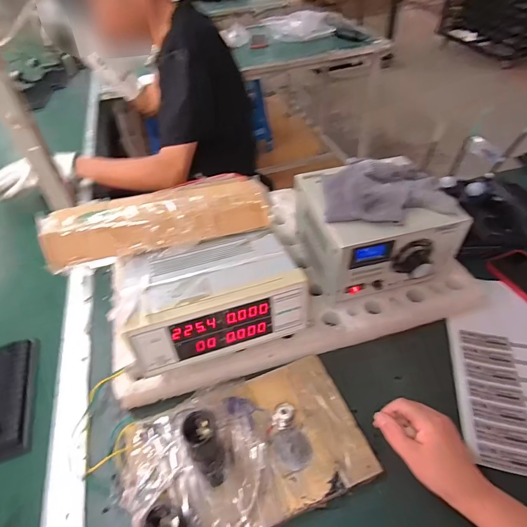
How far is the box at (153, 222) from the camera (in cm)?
51.3
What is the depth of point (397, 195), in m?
0.480
